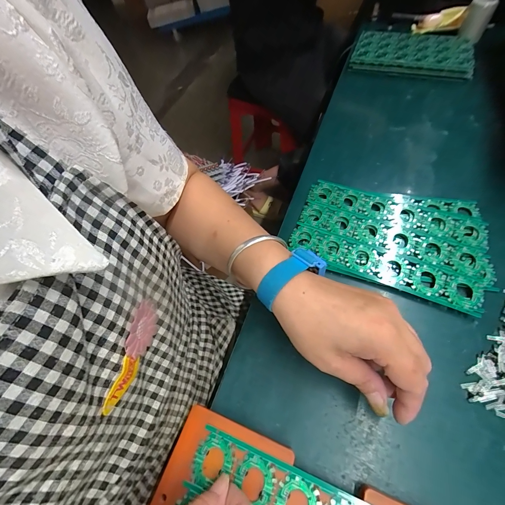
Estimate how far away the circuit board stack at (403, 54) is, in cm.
51.3
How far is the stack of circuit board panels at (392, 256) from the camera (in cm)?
31.5
